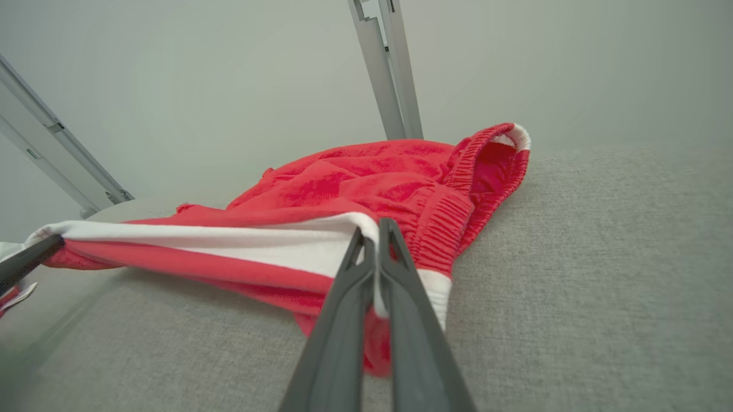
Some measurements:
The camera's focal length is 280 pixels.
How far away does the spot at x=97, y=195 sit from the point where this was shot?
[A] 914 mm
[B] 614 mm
A
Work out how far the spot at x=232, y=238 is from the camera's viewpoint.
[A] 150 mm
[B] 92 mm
A
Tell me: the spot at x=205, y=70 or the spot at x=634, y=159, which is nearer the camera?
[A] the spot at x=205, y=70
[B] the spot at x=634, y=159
B
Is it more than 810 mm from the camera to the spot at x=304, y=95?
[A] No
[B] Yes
A
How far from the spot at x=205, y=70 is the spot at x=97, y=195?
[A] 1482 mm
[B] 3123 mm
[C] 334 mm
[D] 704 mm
D
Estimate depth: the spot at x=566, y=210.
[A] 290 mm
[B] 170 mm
B
